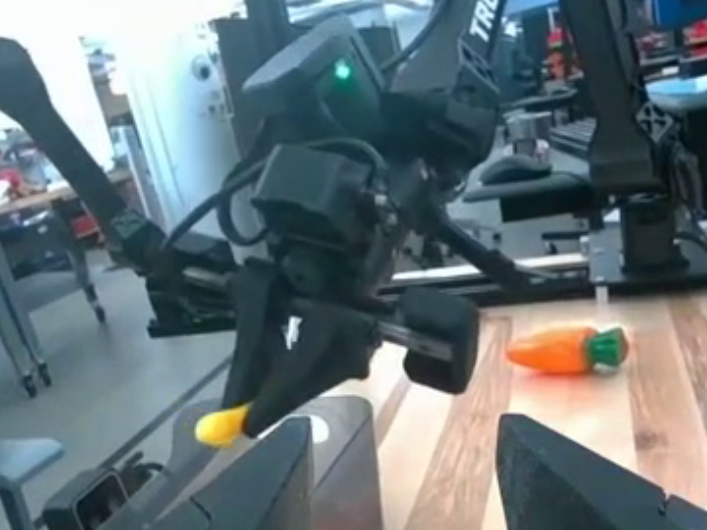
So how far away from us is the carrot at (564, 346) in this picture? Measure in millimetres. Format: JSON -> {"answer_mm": 509}
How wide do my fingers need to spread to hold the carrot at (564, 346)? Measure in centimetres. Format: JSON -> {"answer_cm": 3.9}
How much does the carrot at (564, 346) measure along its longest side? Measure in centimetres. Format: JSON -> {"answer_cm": 9.3}
